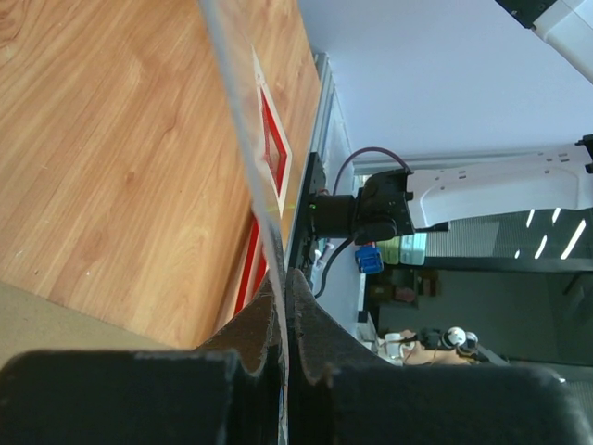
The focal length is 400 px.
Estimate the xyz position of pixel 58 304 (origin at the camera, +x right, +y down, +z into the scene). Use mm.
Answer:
(-117, 40, 193)

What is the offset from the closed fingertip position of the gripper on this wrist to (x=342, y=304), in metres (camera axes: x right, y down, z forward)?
(0.095, 0.145, 0.652)

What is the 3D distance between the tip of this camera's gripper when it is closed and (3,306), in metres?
0.12

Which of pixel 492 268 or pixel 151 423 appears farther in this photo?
pixel 492 268

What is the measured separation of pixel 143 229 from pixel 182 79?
0.392 feet

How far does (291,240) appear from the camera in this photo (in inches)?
20.55

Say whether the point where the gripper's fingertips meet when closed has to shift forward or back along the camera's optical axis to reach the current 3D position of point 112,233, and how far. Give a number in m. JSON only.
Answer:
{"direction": "forward", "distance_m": 0.079}

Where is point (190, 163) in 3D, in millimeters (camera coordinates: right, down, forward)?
(-81, -45, 306)

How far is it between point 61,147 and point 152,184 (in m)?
0.07

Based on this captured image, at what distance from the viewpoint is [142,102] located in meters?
0.25

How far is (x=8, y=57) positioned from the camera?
171 mm

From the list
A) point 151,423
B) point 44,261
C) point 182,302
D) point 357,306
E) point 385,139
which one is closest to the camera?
point 151,423

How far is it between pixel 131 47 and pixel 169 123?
54 millimetres

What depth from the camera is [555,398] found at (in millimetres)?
32

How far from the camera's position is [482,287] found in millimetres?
4409

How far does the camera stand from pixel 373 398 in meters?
0.03

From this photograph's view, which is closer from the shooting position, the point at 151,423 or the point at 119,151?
the point at 151,423

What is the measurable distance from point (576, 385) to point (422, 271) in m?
1.75

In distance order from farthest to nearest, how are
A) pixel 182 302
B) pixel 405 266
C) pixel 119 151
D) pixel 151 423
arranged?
pixel 405 266
pixel 182 302
pixel 119 151
pixel 151 423

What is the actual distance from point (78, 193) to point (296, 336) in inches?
6.78

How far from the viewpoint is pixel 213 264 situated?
33.6 centimetres

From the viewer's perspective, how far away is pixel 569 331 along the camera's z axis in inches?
152.26

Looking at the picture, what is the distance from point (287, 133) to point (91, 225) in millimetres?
333

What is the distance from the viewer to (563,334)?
12.822 ft

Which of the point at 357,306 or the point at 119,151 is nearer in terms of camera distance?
the point at 119,151

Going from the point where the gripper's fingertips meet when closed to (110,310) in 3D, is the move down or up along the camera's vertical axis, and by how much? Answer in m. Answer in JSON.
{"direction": "down", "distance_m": 0.031}

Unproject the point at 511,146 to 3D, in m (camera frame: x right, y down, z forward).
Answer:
(0.444, -0.158, 0.831)
